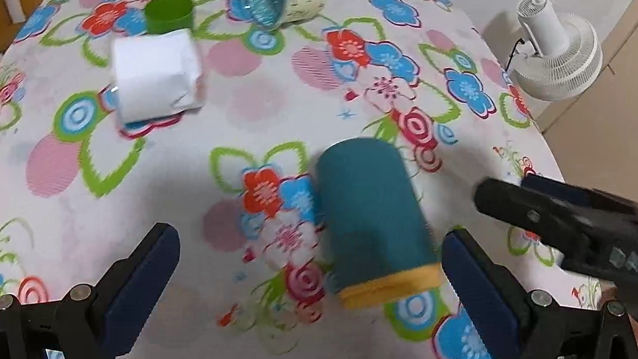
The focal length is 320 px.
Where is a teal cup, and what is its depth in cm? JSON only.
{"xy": [369, 213], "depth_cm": 17.8}
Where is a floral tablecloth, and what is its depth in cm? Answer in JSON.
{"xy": [254, 95], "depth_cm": 28.0}
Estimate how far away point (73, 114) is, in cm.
22.3
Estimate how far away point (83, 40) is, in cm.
27.6
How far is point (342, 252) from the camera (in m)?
0.18
